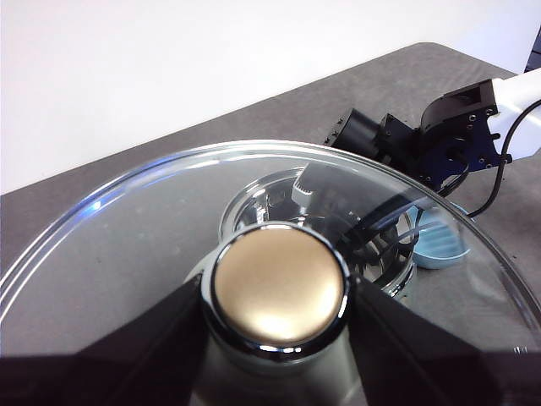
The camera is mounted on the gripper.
**Question:** Does the camera see the surface at (57, 233) at a greater distance than the surface at (199, 324)? Answer yes or no.
**Answer:** Yes

**Question:** What's the depth of the surface at (30, 165) in this frame? A rough figure will do.
**Answer:** In camera coordinates, the surface at (30, 165) has a depth of 76 cm.

**Question:** Depth-wise, the surface at (174, 118) or the surface at (16, 311): which comes first?
**Answer:** In this photo, of the surface at (174, 118) and the surface at (16, 311), the one closer to the camera is the surface at (16, 311).

**Question:** The surface at (201, 319) is how far from the surface at (339, 164)? A rough figure will do.
**Answer:** The straight-line distance between the surface at (339, 164) and the surface at (201, 319) is 14 cm.

**Question:** Tell me the distance from the viewpoint to the surface at (339, 164). A rough figure will do.
**Answer:** The surface at (339, 164) is at a depth of 22 cm.

